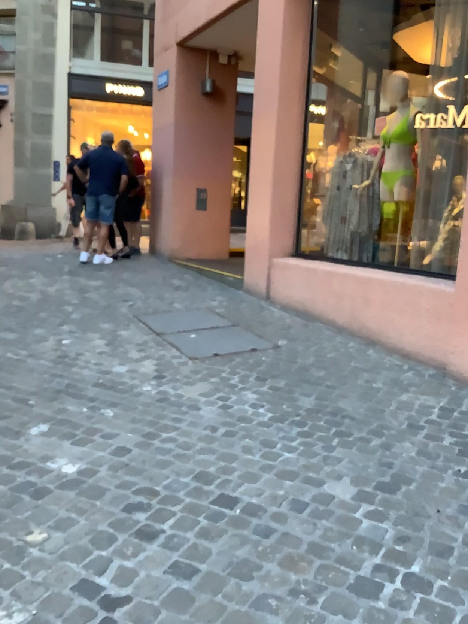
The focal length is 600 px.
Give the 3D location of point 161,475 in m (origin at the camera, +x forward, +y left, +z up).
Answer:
(2.48, 0.30, -0.67)

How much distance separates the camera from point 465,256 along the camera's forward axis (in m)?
3.61

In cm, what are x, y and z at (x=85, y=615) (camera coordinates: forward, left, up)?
(171, 42, -85)

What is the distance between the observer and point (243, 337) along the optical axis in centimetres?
460

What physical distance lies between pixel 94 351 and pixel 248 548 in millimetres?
2513

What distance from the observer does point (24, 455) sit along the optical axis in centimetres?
266

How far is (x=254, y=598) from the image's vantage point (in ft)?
5.78

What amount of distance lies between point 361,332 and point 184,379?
161cm

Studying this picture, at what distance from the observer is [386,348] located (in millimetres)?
4347

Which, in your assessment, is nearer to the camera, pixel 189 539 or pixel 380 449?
pixel 189 539

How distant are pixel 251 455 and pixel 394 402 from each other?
1.04 m

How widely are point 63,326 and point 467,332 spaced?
305cm

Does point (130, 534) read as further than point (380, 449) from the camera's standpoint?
No

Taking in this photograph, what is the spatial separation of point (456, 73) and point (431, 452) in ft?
9.51

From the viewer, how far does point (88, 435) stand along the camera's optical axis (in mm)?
2858

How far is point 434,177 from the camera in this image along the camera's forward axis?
468 centimetres

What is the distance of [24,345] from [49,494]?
2.22 m

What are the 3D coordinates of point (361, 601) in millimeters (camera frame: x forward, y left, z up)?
(1754, -363, -828)

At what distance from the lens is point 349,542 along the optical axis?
6.66 feet

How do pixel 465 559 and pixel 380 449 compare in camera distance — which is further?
pixel 380 449

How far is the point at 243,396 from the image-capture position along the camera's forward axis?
3.41 metres
